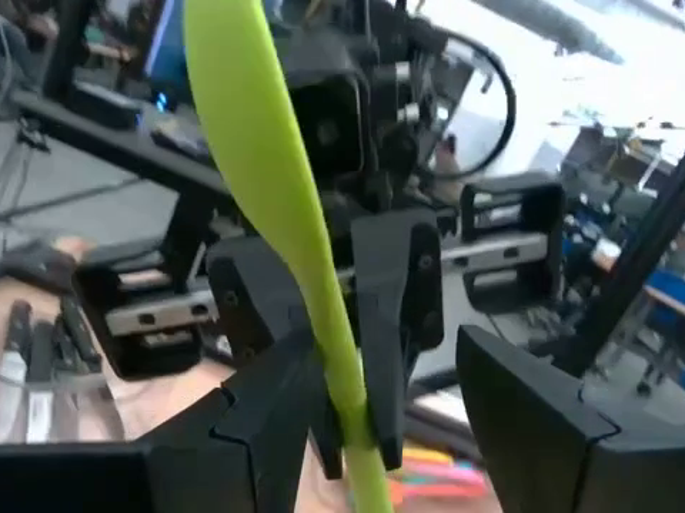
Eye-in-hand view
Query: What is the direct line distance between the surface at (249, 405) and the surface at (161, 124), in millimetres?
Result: 1080mm
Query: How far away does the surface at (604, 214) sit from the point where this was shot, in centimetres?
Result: 448.9cm
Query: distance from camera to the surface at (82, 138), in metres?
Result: 0.904m
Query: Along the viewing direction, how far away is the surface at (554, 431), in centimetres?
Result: 6.5cm
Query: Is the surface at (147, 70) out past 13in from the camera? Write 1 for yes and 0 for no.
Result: 1
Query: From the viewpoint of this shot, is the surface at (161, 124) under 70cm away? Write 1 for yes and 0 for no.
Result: 0
